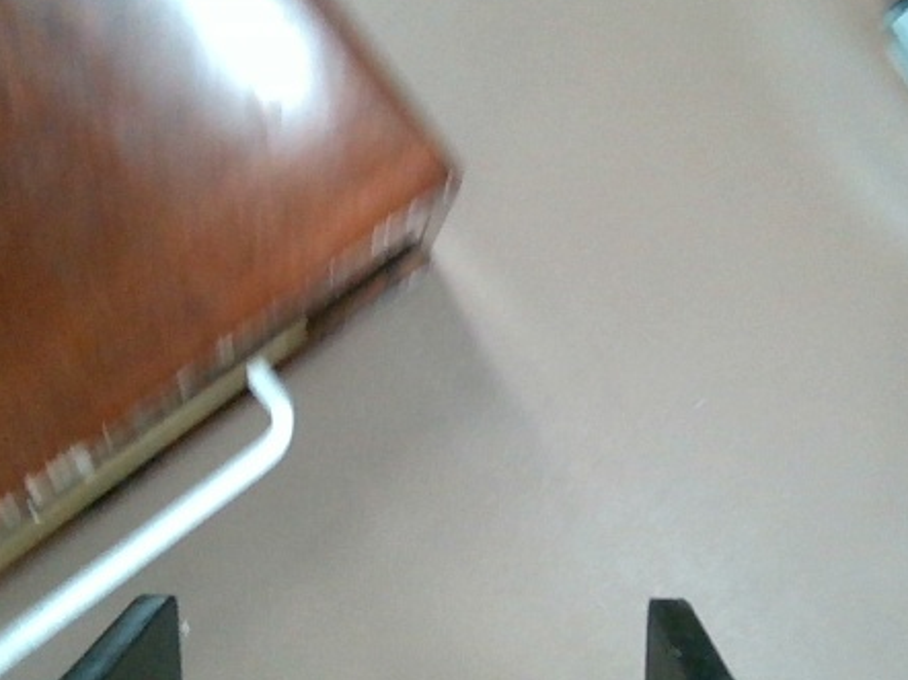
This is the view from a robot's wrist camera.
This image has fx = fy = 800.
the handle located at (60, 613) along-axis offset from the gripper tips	11.8 centimetres
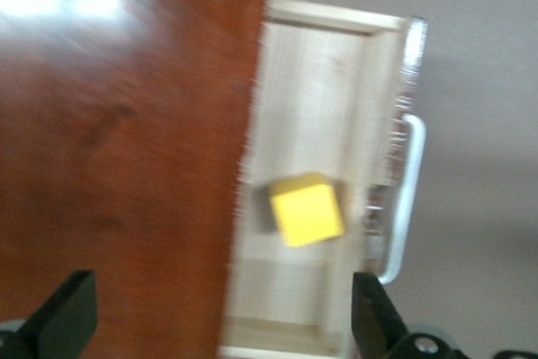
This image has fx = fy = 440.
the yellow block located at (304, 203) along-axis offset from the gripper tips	22.1 centimetres
